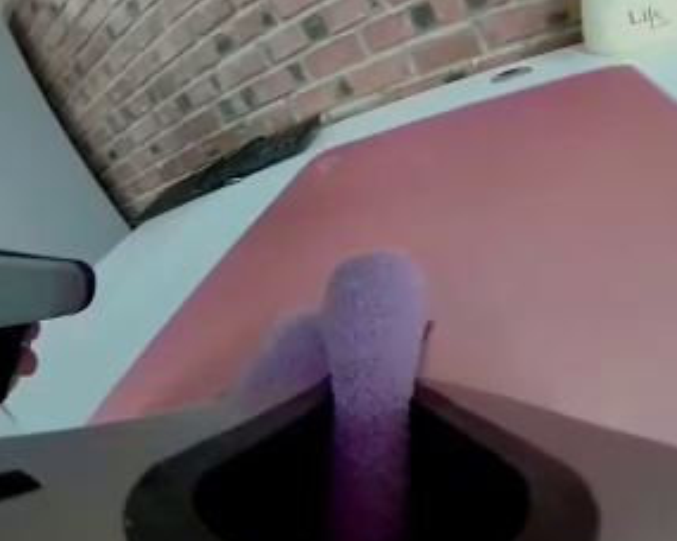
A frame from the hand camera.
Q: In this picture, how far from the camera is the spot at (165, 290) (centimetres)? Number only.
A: 36.0
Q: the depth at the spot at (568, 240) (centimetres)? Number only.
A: 15.6
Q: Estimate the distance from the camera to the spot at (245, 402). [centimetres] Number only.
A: 9.4
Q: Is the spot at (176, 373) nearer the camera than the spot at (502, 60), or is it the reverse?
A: spot at (176, 373)
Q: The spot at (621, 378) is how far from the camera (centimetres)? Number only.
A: 10.0
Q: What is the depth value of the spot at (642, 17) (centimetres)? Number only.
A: 24.2
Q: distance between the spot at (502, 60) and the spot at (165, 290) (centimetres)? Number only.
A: 55.3
